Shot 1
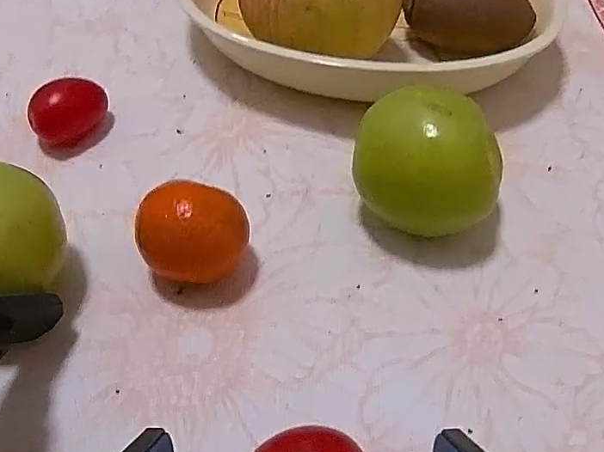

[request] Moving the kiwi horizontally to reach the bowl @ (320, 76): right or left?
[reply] Left.
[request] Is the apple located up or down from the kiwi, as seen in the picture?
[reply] Down.
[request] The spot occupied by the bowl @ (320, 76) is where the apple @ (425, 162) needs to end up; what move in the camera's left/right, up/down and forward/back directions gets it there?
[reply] Left by 3.1 centimetres, up by 4.6 centimetres and forward by 5.1 centimetres.
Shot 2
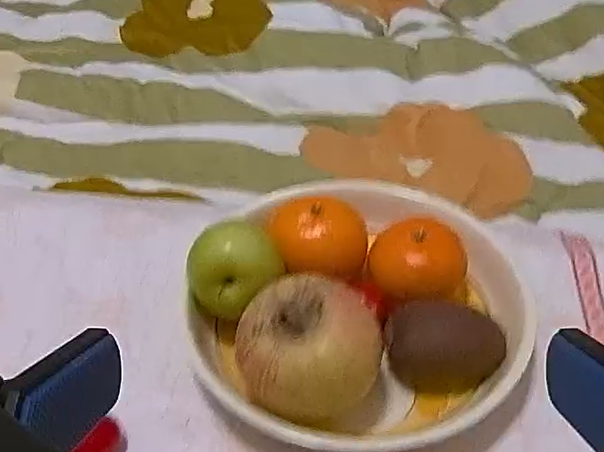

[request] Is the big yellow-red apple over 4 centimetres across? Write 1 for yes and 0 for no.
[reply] 1
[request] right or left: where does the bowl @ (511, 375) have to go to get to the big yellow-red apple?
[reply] Left.
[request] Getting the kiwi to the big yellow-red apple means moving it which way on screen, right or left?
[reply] Left.
